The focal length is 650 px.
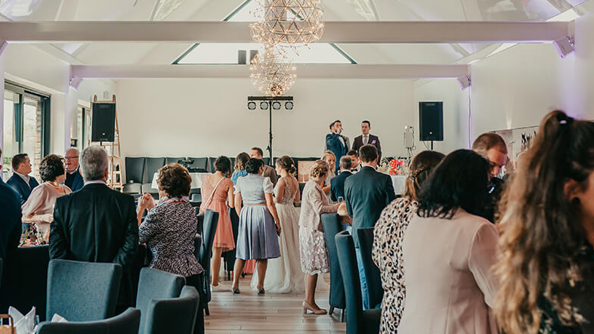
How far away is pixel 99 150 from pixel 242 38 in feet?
18.2

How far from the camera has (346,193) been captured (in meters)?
6.06

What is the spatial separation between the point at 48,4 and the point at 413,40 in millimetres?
5275

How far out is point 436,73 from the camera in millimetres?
13294

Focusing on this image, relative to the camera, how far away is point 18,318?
9.12 ft

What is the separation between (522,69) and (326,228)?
637 cm

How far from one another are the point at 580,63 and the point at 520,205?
7.96 metres

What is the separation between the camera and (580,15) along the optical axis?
28.2ft

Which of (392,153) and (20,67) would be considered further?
(392,153)

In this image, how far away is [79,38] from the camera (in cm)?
886

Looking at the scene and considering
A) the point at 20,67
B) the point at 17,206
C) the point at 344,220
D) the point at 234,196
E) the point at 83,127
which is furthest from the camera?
the point at 83,127

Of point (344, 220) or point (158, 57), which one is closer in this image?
point (344, 220)

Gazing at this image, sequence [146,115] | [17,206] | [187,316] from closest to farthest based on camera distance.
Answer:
1. [187,316]
2. [17,206]
3. [146,115]

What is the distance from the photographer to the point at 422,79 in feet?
56.3

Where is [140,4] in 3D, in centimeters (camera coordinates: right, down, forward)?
(-289, -300, 1170)

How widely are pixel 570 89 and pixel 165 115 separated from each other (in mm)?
11473

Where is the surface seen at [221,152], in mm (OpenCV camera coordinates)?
(-2105, -414, 17998)

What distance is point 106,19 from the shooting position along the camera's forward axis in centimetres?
1096

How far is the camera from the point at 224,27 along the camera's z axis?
30.1 feet

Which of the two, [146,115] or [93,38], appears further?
[146,115]

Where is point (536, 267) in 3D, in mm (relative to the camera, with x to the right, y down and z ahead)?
(514, 217, 1453)

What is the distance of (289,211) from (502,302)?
629cm

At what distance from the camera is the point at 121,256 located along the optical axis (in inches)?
152
